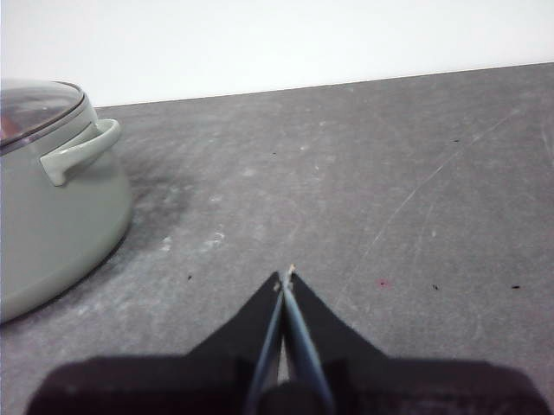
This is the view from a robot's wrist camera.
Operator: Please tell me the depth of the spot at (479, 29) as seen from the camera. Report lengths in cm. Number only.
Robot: 65.1
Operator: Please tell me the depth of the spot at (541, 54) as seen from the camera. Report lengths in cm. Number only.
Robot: 65.2
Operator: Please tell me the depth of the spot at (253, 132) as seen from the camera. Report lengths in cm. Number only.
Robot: 59.2
